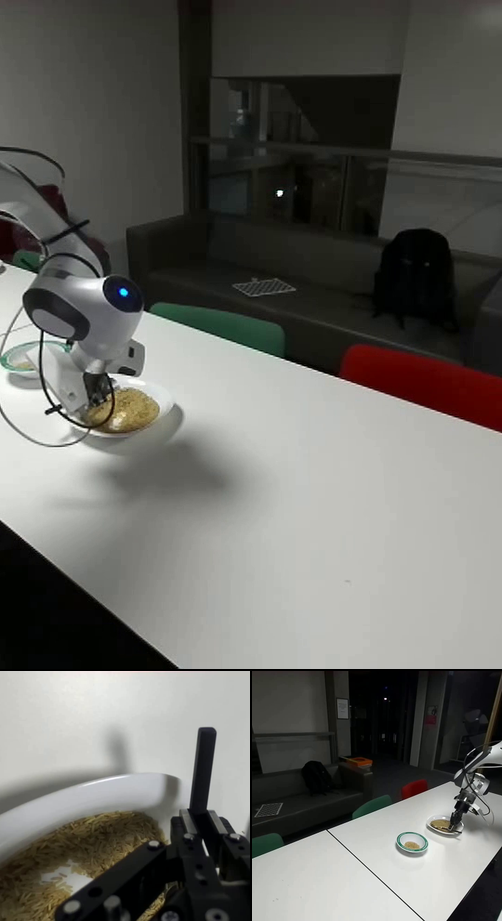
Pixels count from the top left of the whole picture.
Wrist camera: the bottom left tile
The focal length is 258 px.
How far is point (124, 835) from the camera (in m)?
0.199
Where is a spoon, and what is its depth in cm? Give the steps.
Position in the image: (203, 767)
Edge pixels: (198, 814), (208, 727)
Apparent span = sqrt((208 - 198)^2 + (814 - 727)^2) = 88 px
Actual span ≈ 5.3 cm
Depth = focal length * actual span / apparent span = 258 * 5.3 / 88 = 15.5 cm
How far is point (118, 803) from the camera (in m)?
0.174
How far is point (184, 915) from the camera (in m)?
0.084
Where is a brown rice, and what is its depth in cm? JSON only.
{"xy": [98, 838], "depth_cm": 18.8}
